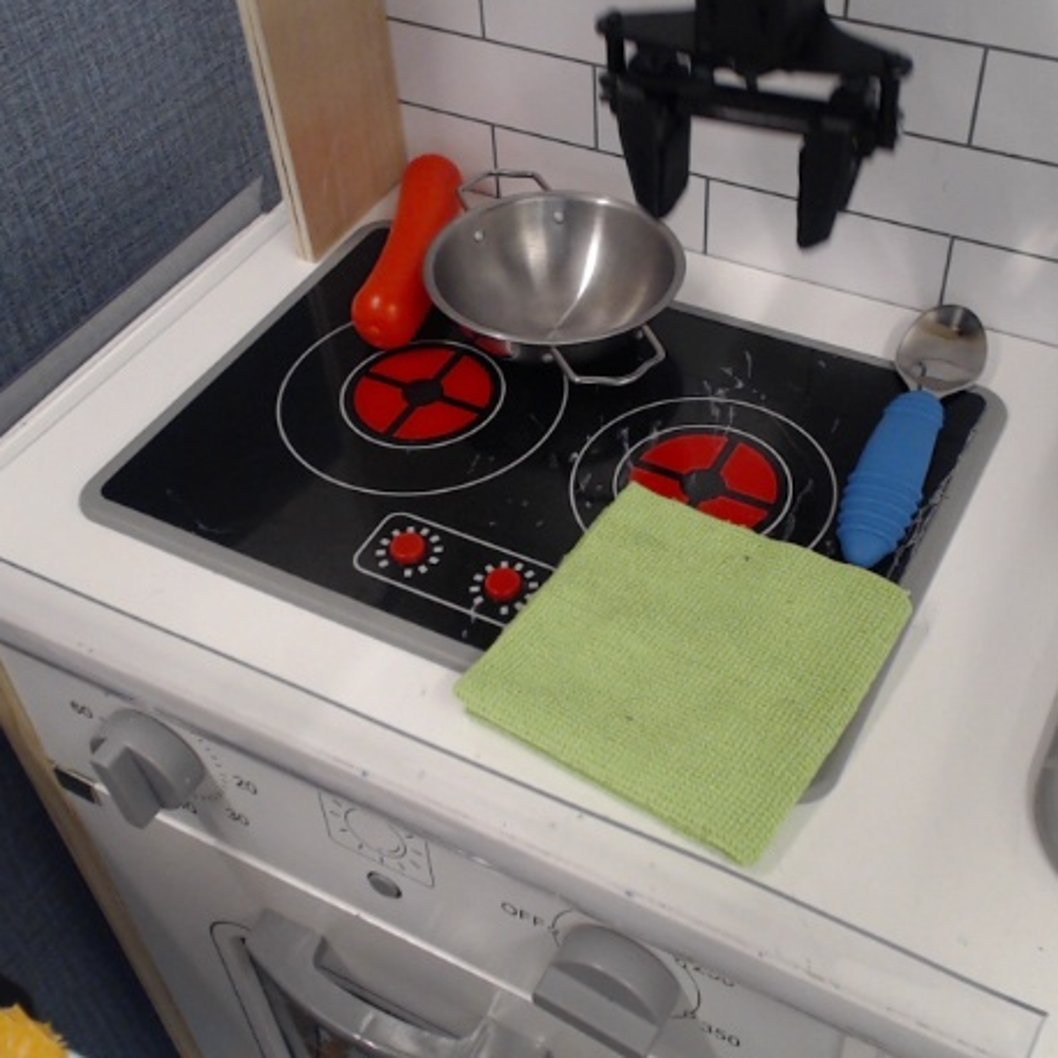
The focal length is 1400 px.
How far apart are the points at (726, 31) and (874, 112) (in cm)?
5.3
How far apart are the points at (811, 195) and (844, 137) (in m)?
0.025
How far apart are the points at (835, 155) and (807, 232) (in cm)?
3.3
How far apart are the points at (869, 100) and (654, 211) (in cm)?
8.3
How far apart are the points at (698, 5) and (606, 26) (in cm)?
3.8
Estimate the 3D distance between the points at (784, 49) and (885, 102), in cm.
3.5
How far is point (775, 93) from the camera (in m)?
0.452
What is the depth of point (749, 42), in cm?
42.7
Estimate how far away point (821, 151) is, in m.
0.440
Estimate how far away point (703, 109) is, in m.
0.458
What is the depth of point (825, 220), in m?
0.459
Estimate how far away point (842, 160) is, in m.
0.439
